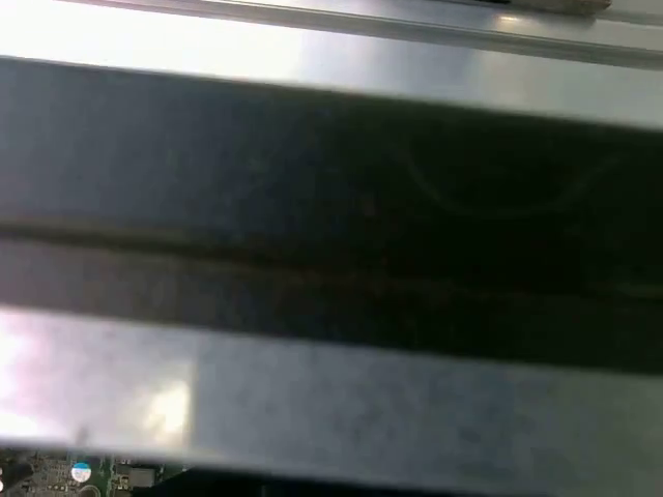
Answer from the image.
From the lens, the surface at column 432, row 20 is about 196 mm away.
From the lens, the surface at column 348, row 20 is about 197 mm away.
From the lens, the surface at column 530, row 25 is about 196 mm away.
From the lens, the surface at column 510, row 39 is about 196 mm away.
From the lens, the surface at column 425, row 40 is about 196 mm away.
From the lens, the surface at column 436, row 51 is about 196 mm away.
